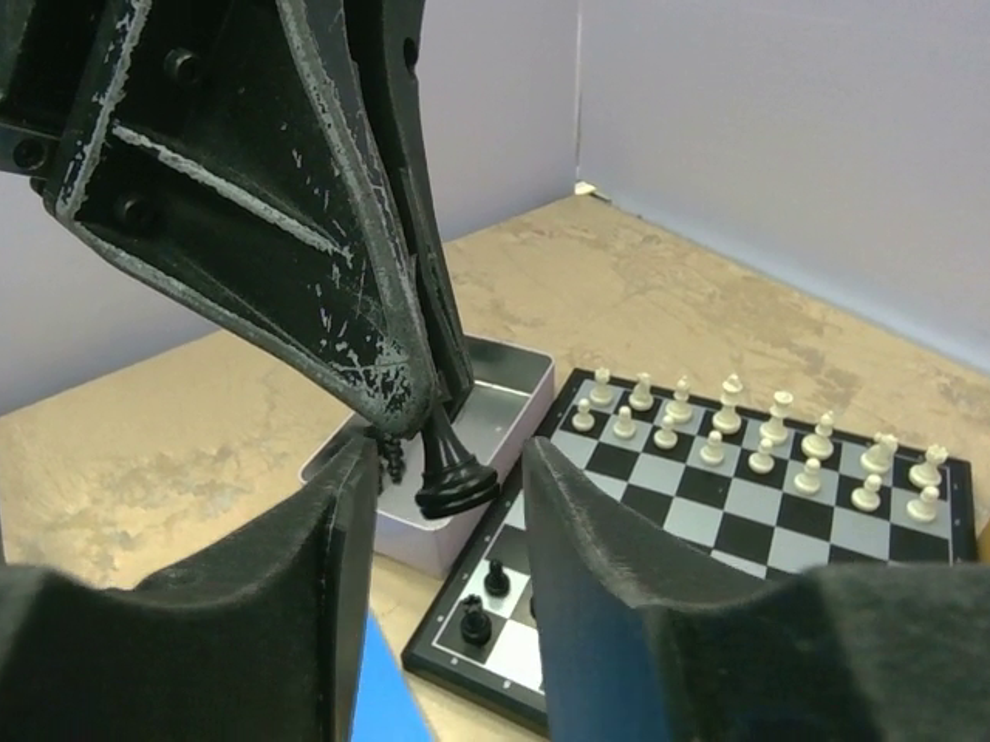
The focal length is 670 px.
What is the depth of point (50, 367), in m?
0.65
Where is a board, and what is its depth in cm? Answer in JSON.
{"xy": [774, 532], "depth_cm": 41.7}
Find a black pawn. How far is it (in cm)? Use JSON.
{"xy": [478, 626], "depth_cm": 38.0}
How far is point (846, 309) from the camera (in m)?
0.64
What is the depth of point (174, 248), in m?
0.14
